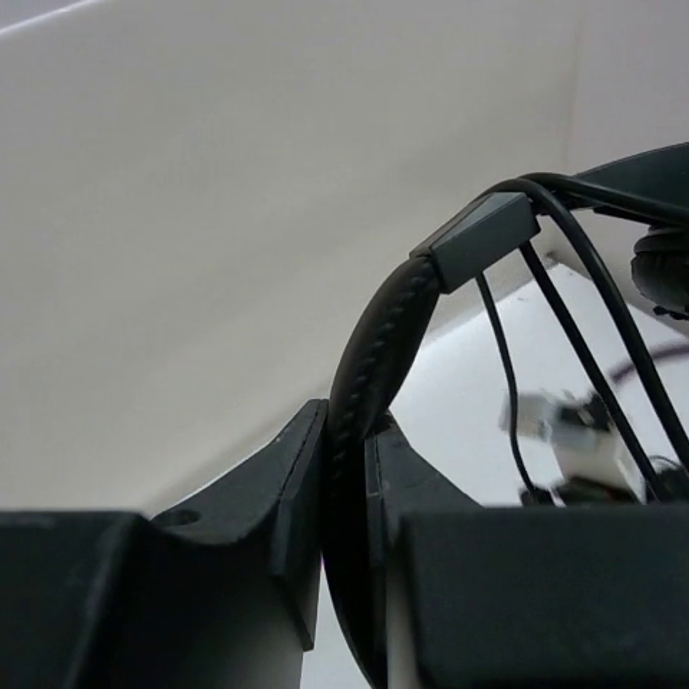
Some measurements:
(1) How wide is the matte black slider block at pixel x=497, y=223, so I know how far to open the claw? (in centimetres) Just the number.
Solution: 1.3
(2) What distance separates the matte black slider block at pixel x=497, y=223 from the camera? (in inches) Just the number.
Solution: 4.7
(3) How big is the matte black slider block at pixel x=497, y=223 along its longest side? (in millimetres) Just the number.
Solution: 25
